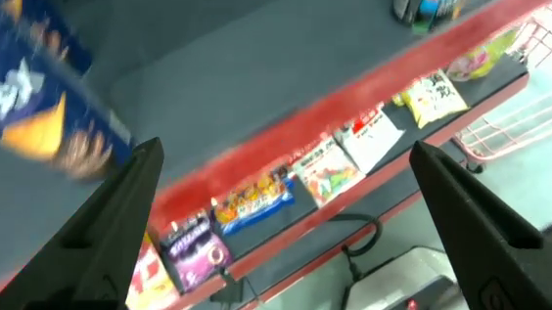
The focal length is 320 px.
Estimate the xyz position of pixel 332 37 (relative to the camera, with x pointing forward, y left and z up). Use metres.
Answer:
(0.345, -0.059, 0.123)

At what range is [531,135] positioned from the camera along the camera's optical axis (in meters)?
1.25

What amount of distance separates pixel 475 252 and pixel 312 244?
99.0cm

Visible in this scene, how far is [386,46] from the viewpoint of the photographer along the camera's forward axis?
0.33 metres

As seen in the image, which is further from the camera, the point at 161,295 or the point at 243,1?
the point at 161,295

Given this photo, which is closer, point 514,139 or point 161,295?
point 161,295

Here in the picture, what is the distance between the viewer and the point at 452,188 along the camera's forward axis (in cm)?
10.6

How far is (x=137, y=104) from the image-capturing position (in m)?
0.32

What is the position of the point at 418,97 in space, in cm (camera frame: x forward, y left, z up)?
(76.8, -33.3, 13.4)

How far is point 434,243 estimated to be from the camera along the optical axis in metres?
1.13

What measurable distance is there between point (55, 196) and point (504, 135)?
142.6 centimetres

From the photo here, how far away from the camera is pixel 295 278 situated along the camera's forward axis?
1036mm

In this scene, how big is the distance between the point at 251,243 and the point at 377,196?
612 mm

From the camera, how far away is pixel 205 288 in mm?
630

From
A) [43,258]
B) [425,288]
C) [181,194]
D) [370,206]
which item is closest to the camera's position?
[43,258]

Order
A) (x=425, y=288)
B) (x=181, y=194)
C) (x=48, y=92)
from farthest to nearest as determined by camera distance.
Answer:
1. (x=425, y=288)
2. (x=181, y=194)
3. (x=48, y=92)

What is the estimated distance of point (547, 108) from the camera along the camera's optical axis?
4.209 feet

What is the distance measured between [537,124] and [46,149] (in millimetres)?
1562

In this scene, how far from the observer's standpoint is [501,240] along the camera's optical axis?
0.09 meters

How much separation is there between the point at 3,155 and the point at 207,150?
0.20 m

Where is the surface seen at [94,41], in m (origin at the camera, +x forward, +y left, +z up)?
(0.370, 0.211, 0.132)

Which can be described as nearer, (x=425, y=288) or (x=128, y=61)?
(x=128, y=61)

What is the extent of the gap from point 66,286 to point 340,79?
29.3cm
